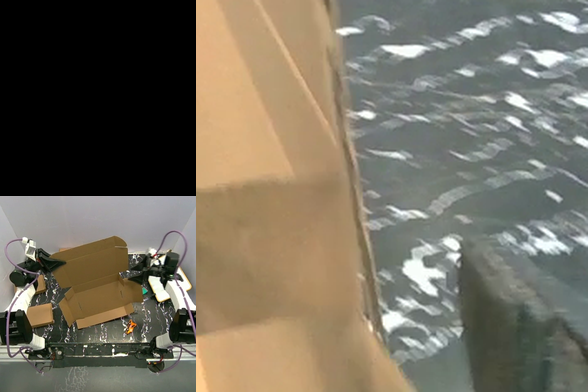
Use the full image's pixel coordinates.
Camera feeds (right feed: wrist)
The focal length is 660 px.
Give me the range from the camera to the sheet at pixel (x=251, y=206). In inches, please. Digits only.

5.8

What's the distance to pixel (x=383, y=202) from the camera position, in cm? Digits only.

44.3

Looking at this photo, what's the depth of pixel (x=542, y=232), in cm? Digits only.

42.0

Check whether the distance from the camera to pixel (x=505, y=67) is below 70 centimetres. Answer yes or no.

Yes

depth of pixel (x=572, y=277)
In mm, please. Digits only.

403

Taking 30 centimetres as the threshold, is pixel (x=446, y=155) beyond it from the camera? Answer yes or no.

Yes

